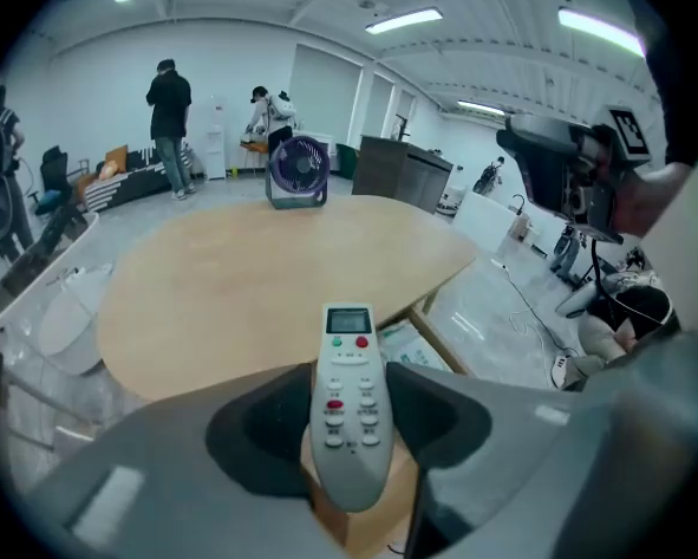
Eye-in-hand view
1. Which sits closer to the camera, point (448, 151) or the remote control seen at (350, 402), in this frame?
the remote control seen at (350, 402)
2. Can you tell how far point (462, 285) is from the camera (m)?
approximately 1.23 m
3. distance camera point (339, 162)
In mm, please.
approximately 3370 mm
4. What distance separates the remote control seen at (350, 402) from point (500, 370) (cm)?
approximately 109 cm
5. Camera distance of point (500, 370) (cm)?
approximately 71 cm
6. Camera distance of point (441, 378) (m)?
approximately 0.07 m
